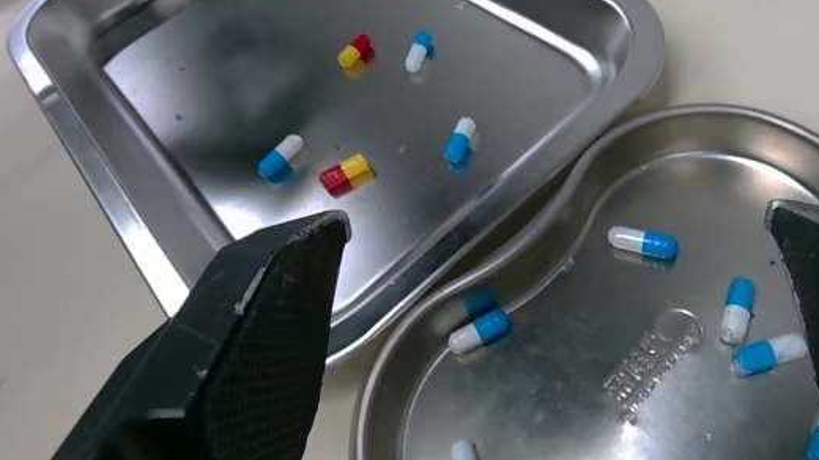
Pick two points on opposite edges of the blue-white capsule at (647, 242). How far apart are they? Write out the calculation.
Actual size: about 2.3 cm
Edge pixels: (608, 235), (677, 249)
Size in the image = sqrt((677 - 608)^2 + (249 - 235)^2) = 70 px
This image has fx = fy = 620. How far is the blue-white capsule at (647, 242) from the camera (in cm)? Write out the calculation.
Depth = focal length * actual size / size in the image = 620 * 2.3 / 70 = 20.4 cm
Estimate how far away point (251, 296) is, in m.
0.067
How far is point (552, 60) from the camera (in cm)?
26.4
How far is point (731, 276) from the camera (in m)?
0.193
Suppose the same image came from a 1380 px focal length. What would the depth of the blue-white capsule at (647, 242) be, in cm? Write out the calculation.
Depth = focal length * actual size / size in the image = 1380 * 2.3 / 70 = 45.3 cm
